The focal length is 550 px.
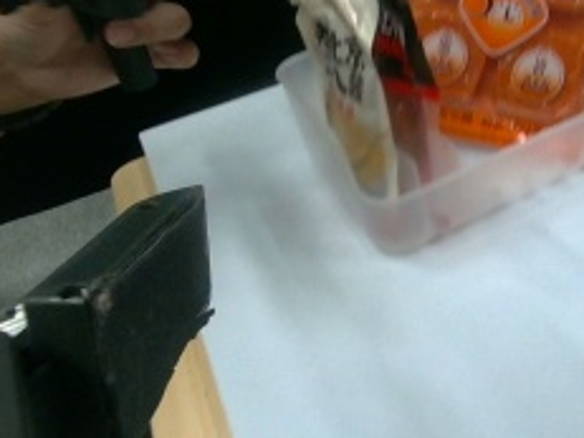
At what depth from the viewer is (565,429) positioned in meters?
0.23

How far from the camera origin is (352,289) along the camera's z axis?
33.2cm

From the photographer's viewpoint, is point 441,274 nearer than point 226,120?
Yes

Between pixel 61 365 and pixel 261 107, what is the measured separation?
49.9cm

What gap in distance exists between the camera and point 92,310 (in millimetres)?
64

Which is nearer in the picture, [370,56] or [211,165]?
[370,56]

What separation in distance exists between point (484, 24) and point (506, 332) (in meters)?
0.22

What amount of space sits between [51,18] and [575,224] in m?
0.33

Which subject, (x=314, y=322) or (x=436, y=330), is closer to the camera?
(x=436, y=330)

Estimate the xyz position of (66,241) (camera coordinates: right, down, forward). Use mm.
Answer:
(-619, 61, 1633)

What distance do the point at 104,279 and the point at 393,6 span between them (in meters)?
0.25

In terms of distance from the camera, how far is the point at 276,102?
0.55 m

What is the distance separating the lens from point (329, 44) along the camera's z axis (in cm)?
29.6

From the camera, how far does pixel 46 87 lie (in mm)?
372

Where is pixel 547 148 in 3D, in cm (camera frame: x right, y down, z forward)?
(16.0, -4.4, 32.6)

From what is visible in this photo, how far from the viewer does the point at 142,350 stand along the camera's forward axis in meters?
0.07

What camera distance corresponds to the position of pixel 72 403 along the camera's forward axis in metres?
0.07
